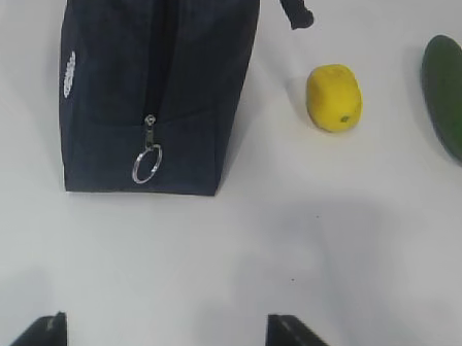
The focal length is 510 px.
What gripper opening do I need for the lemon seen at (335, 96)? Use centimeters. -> About 4.9 cm across.
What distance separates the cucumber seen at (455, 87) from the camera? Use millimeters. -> About 484 mm from the camera.
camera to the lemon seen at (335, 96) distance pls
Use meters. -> 0.464 m.
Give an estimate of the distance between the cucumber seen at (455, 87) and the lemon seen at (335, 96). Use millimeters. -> Looks like 122 mm.
